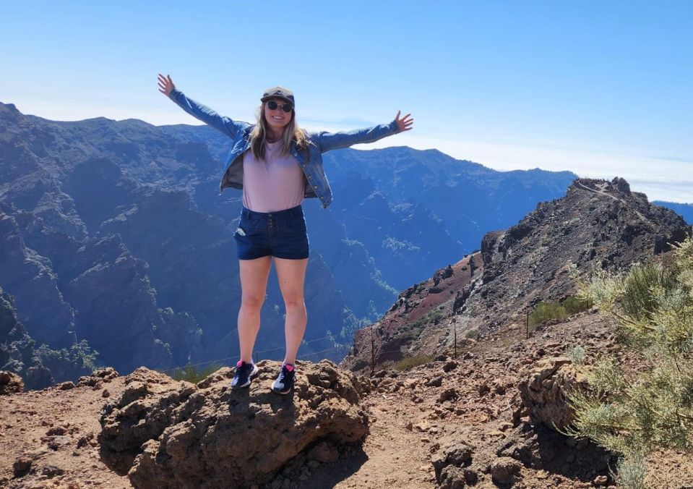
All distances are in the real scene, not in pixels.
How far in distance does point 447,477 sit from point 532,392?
0.94 m

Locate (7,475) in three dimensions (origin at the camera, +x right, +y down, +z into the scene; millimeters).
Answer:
(-3735, 2544, 6117)

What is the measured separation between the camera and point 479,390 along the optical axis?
607 centimetres

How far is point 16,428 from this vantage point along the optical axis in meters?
7.13

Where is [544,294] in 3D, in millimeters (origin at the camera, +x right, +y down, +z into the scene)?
(10178, 2544, 28531)

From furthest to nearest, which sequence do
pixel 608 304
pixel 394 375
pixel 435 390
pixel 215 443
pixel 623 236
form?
pixel 623 236 > pixel 394 375 > pixel 435 390 > pixel 215 443 > pixel 608 304

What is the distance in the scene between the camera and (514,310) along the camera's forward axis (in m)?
29.4

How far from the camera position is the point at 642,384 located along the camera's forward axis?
11.0 feet

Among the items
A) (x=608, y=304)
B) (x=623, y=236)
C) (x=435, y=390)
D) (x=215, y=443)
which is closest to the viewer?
(x=608, y=304)

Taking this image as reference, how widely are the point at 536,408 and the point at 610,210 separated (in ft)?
113

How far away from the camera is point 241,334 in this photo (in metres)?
4.79

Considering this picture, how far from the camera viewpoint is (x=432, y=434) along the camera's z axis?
512 centimetres

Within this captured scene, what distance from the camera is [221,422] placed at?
15.2ft

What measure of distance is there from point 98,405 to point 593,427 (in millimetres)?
6764

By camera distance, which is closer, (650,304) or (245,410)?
(650,304)

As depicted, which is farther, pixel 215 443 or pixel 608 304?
pixel 215 443

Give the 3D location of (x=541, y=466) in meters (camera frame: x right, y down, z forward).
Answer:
(1.37, 1.55, 3.89)

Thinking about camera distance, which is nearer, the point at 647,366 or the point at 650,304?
the point at 650,304

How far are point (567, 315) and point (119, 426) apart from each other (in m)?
13.9

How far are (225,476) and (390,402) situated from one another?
234cm

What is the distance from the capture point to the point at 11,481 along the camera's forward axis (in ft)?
19.7

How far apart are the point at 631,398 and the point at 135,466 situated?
3.96 metres

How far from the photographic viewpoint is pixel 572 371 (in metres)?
4.07
